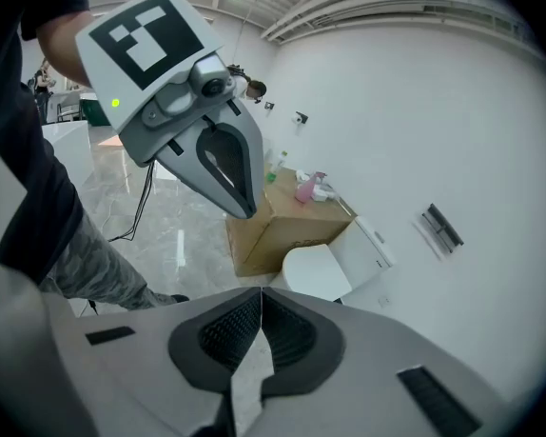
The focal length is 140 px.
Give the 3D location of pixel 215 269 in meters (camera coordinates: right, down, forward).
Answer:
(-0.420, 0.380, 0.976)

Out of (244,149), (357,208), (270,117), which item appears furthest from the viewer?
(270,117)

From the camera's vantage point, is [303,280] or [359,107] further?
[359,107]

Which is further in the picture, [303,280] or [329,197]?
[329,197]

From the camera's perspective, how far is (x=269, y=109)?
7.656ft

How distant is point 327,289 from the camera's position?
74.4cm

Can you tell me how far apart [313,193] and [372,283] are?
0.826 metres

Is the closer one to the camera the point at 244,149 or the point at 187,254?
the point at 244,149

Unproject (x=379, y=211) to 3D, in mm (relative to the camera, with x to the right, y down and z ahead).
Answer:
(792, -49, 951)

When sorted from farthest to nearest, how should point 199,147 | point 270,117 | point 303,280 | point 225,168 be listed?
point 270,117
point 303,280
point 225,168
point 199,147

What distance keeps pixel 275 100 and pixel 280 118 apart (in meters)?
0.569

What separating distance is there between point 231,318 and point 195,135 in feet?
0.408

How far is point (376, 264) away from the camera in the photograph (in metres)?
0.732

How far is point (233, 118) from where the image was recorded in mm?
106

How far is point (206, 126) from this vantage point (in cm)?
9.5

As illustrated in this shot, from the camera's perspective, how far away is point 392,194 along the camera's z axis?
2.851 feet

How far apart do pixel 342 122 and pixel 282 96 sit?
1487mm

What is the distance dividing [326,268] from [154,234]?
127.1 cm

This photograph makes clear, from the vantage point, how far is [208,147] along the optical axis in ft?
0.441

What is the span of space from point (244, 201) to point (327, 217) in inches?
31.52

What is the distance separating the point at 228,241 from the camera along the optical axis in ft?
3.926

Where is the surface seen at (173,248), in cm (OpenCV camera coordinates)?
(-73.9, 23.0, 92.5)

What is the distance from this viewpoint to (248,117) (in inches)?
4.49
